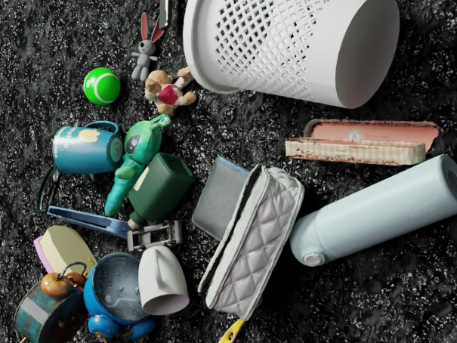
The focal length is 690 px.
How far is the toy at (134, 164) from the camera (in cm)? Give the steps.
Endpoints: (151, 119), (111, 217)
True size ≈ 17.1 cm
Size in pixels = √((151 − 111)² + (217 − 119)²) = 106 px
Distance = focal length × true size ÷ size in pixels = 690 × 17.1 ÷ 106 = 111.3 cm
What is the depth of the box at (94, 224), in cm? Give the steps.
Endpoints: (46, 210), (131, 231)
True size ≈ 15.3 cm
Size in pixels = √((131 − 46)² + (231 − 210)²) = 88 px
Distance = focal length × true size ÷ size in pixels = 690 × 15.3 ÷ 88 = 120.0 cm
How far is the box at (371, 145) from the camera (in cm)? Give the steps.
Endpoints: (285, 141), (432, 145)
True size ≈ 17.7 cm
Size in pixels = √((432 − 285)² + (145 − 141)²) = 147 px
Distance = focal length × true size ÷ size in pixels = 690 × 17.7 ÷ 147 = 83.1 cm
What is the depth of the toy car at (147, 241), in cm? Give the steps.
Endpoints: (126, 239), (182, 231)
True size ≈ 8.8 cm
Size in pixels = √((182 − 126)² + (239 − 231)²) = 57 px
Distance = focal length × true size ÷ size in pixels = 690 × 8.8 ÷ 57 = 106.5 cm
